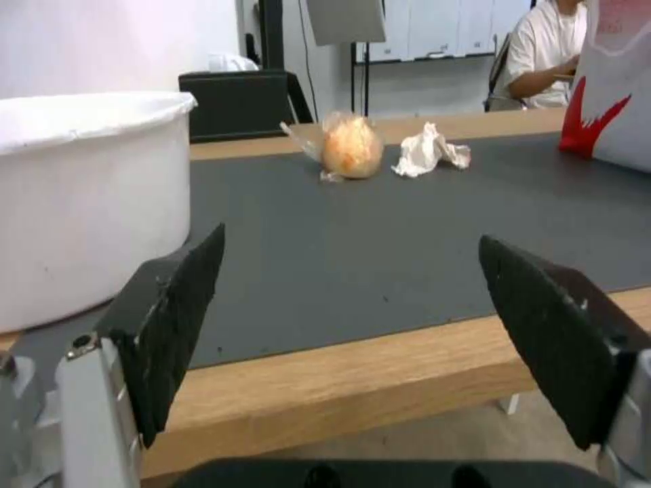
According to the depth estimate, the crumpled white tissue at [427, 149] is 45.0 cm from the camera.
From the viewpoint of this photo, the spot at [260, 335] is 21.0 cm away.
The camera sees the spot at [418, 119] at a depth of 77.1 cm.
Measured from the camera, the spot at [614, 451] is 7.3 cm away.
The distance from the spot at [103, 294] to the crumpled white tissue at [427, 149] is 39.0 cm.
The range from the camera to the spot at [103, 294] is 23.4 cm.
